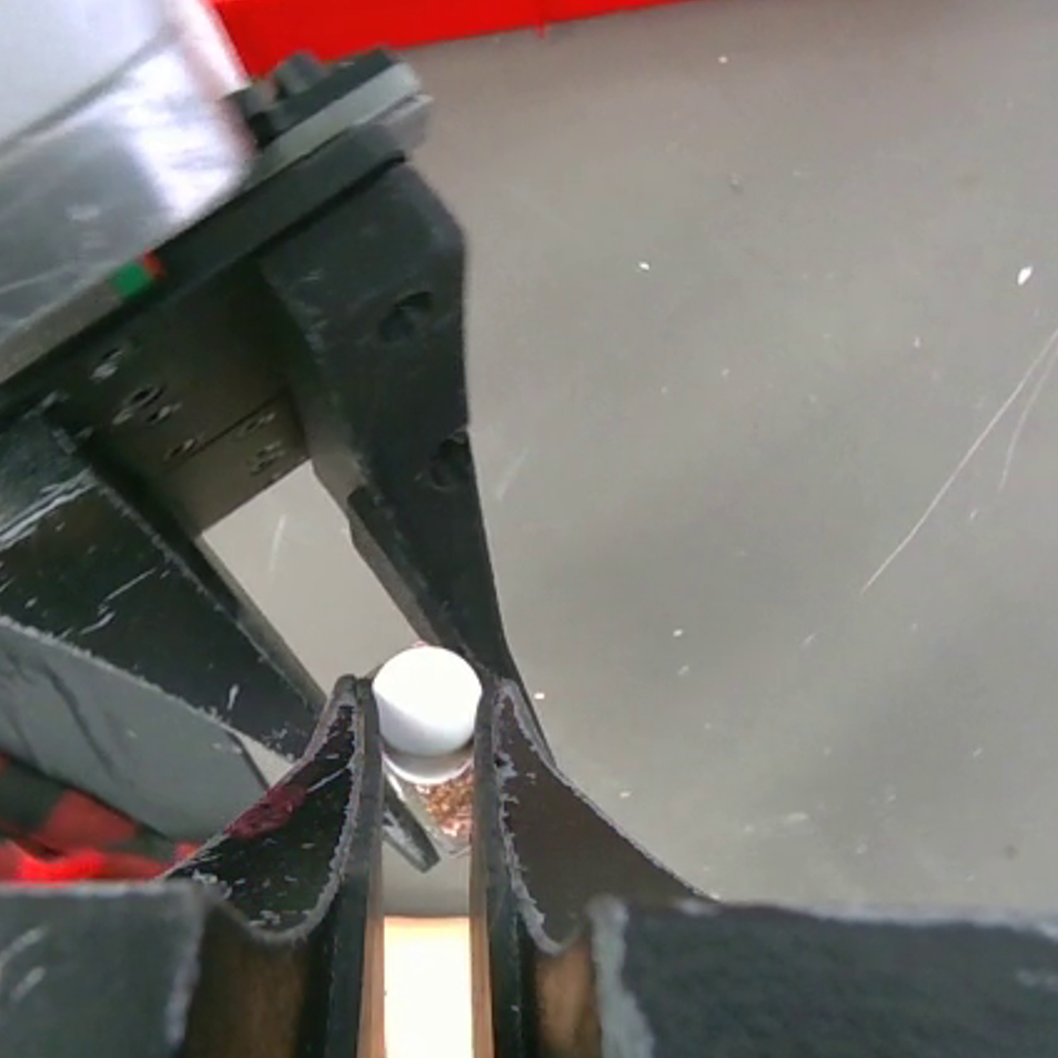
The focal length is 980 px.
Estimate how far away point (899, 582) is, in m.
0.407
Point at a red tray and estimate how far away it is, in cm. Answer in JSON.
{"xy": [328, 8], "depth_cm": 44.9}
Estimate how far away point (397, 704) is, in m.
0.132
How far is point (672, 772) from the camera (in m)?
0.416
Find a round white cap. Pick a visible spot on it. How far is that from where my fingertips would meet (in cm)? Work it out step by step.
Where the fingertips would meet: at (439, 700), depth ≈ 14.9 cm
Round white cap: at (427, 689), depth ≈ 13.3 cm
Forward = object depth − fingertip depth = 13.3 − 14.9 = -1.6 cm
Right of the fingertips ≈ -0.1 cm
Down from the fingertips ≈ -0.4 cm
Total distance = √(forward² + right² + down²) = √((-1.6)² + (-0.1)² + (-0.4)²) = 1.7 cm
